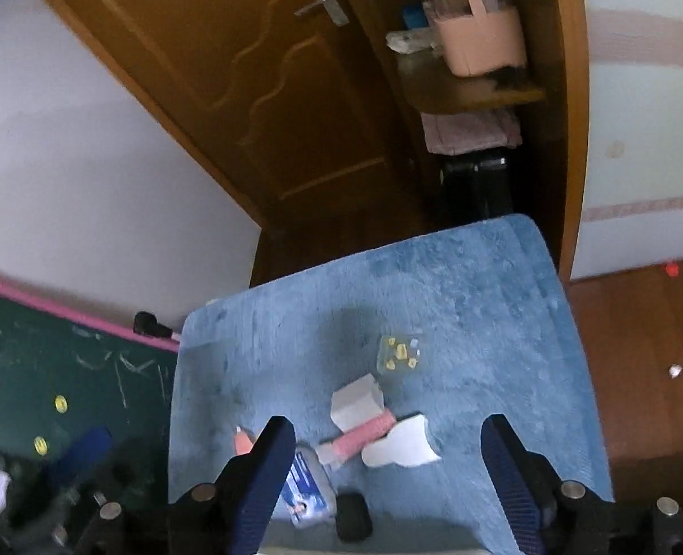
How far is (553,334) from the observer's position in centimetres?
32.5

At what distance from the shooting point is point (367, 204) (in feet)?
5.068

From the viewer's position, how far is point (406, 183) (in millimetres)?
1430

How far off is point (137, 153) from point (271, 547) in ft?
4.036

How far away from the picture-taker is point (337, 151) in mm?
1322

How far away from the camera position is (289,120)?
1204 mm

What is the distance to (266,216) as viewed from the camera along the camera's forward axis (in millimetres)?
1639

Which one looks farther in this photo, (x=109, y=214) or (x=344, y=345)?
(x=109, y=214)

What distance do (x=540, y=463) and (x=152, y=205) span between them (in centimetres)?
127.9

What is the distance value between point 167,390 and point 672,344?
54.36 inches

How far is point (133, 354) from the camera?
65.9 cm

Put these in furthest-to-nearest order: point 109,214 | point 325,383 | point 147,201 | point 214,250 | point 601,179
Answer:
1. point 214,250
2. point 147,201
3. point 109,214
4. point 601,179
5. point 325,383

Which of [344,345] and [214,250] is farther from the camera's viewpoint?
[214,250]

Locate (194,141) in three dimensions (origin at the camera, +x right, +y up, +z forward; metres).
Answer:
(-0.603, 0.566, 1.250)

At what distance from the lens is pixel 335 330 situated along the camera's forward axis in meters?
0.464

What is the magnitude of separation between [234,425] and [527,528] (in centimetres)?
47.9

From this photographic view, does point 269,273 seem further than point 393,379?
Yes

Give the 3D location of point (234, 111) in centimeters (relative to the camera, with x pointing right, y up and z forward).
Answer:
(-41.1, 62.8, 115.5)

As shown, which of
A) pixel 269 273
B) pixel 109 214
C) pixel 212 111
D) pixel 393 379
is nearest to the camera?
pixel 393 379

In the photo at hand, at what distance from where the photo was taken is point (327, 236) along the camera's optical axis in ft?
5.067

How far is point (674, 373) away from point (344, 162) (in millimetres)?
1395

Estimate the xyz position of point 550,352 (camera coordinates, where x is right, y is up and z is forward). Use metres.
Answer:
(0.222, -0.075, 0.318)

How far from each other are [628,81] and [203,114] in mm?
1294
